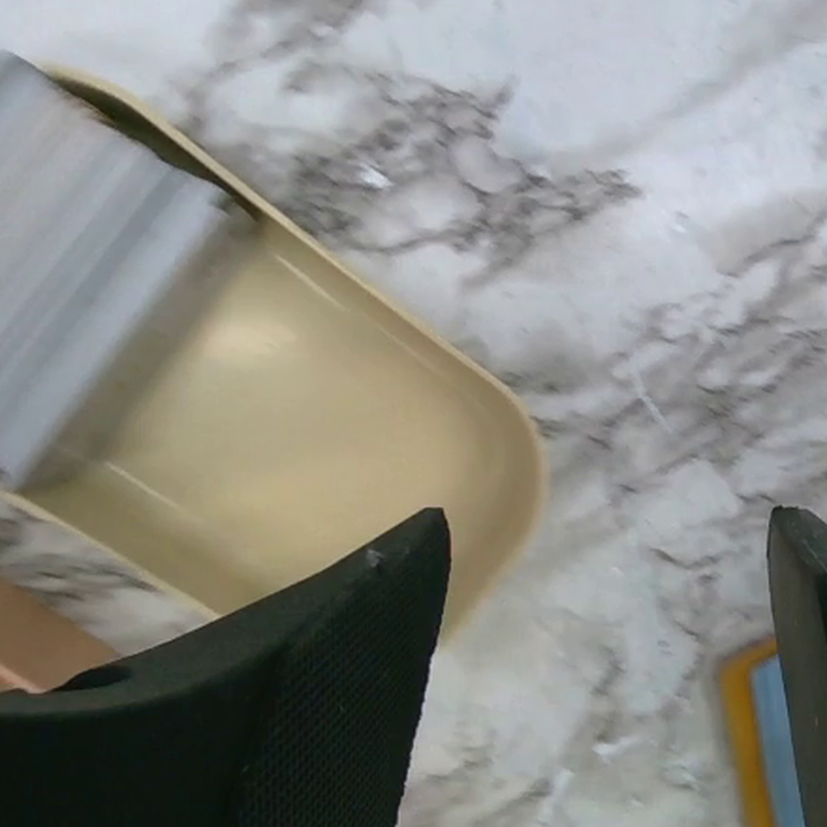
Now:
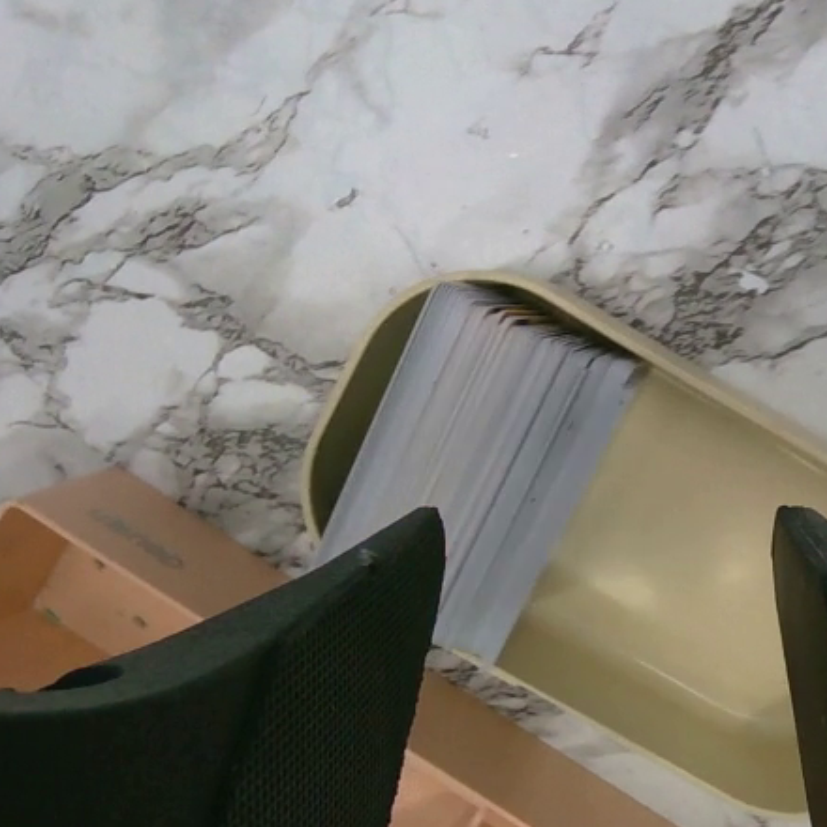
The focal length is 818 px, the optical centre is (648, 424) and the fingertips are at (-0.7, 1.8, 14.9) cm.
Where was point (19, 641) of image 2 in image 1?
out of view
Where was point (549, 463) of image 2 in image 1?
[124, 269]
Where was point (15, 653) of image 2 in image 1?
out of view
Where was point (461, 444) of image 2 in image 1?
[19, 225]
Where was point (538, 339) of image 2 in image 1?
[130, 141]
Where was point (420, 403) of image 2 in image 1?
out of view
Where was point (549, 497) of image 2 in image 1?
[121, 310]
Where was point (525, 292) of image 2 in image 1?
[133, 114]
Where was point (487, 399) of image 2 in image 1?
[60, 187]
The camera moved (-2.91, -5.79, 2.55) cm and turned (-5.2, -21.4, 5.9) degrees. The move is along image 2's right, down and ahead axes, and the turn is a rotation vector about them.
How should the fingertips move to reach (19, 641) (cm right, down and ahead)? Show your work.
In image 1: out of view, so can't triangulate
Depth ≈ 24.9 cm
Right of the camera ≈ -19.4 cm
Down from the camera ≈ 6.7 cm
Offset = (right, down, depth) - fingertips = (-19.4, 6.7, 24.9) - (-0.7, 1.8, 14.9) = (-18.7, 4.9, 10.0) cm
Between the fingers? no
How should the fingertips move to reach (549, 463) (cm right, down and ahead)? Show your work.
In image 1: (124, 269)
Lens distortion: small
Without the rotation = (124, 269) rotated by (5.2, 21.4, -5.9) degrees = (466, 252)
Disparity in y = 252 - 463 = -211 px
Pixels from centre = 252 - 424 = -172 px
Depth = (focal length * move down - pixels from centre * move ahead) / disparity = (818 * (-5.79) - (-172) * 2.55) / (-211) = (-4736.22 - (-438.6)) / (-211) = -4297.62 / (-211) = 20.4 cm
Right of the camera = (x - centre x) * depth / focal length = (549 - 648) * 20.4 / 818 = -2.5 cm
Down from the camera = (y - centre y) * depth / focal length = (463 - 424) * 20.4 / 818 = 1.0 cm
Offset = (right, down, depth) - fingertips = (-2.5, 1.0, 20.4) - (-0.7, 1.8, 14.9) = (-1.8, -0.8, 5.5) cm
Between the fingers? no
